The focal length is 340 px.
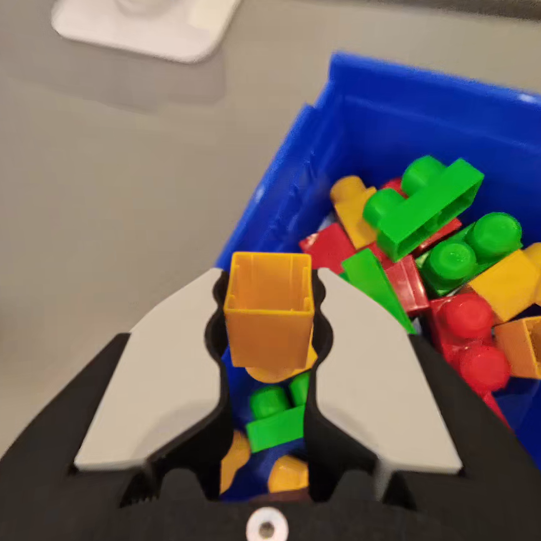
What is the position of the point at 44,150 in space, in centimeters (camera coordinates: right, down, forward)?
(-24.9, -13.0, 38.3)

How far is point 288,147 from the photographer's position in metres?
0.195

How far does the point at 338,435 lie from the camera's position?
0.065 meters

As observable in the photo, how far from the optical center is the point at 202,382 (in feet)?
0.249

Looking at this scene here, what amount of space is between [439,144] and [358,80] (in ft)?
0.208

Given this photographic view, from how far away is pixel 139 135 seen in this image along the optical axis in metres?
0.357

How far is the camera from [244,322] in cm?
12.0

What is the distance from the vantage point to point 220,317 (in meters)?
0.100

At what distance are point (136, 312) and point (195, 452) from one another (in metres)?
0.259

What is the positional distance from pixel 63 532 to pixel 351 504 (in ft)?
0.147

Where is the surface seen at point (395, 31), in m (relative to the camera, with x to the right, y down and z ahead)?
(0.112, -0.212, 0.320)

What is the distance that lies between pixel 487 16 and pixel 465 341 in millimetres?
280

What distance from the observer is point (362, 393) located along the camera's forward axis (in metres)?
0.073

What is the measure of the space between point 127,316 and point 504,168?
12.00 inches

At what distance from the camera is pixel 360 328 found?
0.309 ft

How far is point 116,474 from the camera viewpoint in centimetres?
5.7

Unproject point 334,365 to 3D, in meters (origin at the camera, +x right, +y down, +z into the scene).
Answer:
(0.016, 0.024, 0.081)
